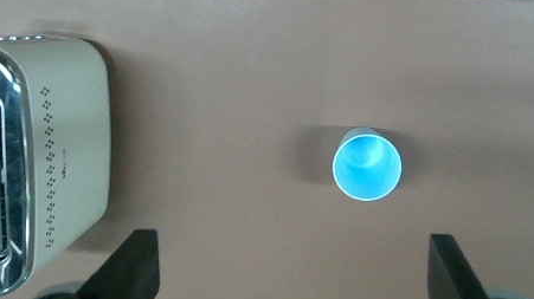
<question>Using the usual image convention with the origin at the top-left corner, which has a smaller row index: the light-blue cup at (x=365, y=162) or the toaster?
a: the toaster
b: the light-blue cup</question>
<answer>a: the toaster</answer>
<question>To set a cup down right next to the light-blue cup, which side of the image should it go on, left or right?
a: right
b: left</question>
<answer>a: right</answer>
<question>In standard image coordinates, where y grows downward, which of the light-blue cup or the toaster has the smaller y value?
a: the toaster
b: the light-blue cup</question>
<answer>a: the toaster</answer>
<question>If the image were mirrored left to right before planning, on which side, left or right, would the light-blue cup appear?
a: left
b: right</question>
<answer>a: left</answer>
